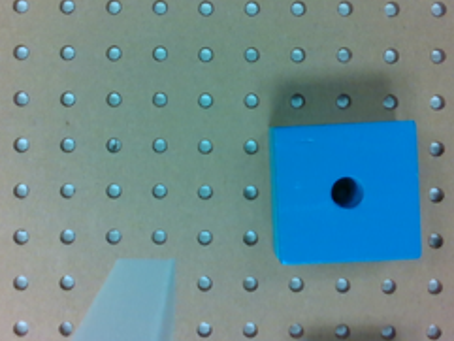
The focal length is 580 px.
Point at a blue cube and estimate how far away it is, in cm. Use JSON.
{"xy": [345, 179], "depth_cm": 38.3}
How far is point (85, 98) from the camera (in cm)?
40.6
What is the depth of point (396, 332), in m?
0.40
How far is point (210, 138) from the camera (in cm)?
40.5
